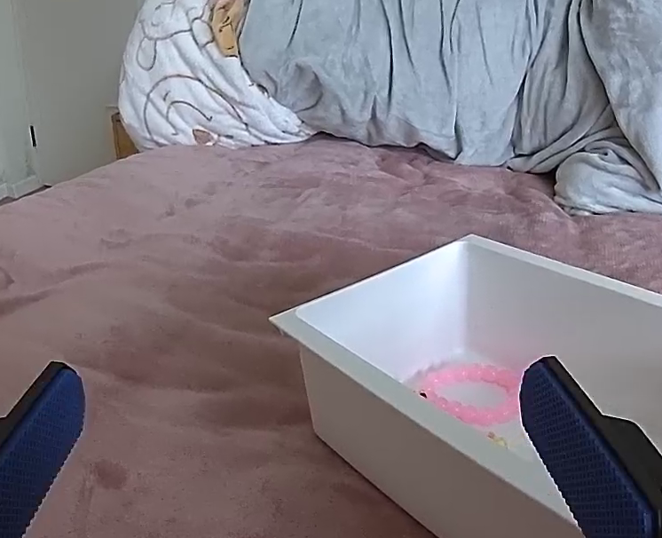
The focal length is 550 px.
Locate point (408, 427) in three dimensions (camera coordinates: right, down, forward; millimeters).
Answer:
(38, 77, 255)

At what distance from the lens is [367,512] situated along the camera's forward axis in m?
0.298

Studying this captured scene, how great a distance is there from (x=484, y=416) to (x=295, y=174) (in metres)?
0.542

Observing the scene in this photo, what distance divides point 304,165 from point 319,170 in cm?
3.2

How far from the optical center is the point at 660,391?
0.302 meters

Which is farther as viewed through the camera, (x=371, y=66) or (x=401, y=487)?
(x=371, y=66)

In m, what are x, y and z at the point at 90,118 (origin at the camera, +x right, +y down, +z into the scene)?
(-1.011, -0.619, 2.073)

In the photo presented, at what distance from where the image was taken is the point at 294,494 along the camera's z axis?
0.312m

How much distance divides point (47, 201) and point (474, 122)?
652mm

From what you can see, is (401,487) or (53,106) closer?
(401,487)

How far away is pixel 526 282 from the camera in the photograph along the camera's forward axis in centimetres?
37.9

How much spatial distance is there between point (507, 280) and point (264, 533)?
24.4 cm

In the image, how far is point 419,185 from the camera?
0.799 metres

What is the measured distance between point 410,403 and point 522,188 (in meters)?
0.609

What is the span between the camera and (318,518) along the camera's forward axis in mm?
295

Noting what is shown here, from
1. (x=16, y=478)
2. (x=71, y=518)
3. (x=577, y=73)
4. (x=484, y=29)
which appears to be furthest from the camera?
(x=484, y=29)

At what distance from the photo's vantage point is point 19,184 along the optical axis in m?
2.327

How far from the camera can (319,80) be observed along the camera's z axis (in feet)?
2.779

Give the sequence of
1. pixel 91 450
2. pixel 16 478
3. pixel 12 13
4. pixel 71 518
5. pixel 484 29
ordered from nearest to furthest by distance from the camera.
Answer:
pixel 16 478 < pixel 71 518 < pixel 91 450 < pixel 484 29 < pixel 12 13

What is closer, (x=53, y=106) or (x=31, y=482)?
(x=31, y=482)

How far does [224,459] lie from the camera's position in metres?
0.339

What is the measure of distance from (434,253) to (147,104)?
2.300ft

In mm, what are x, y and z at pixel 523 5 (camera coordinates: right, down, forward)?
(314, -410, 759)
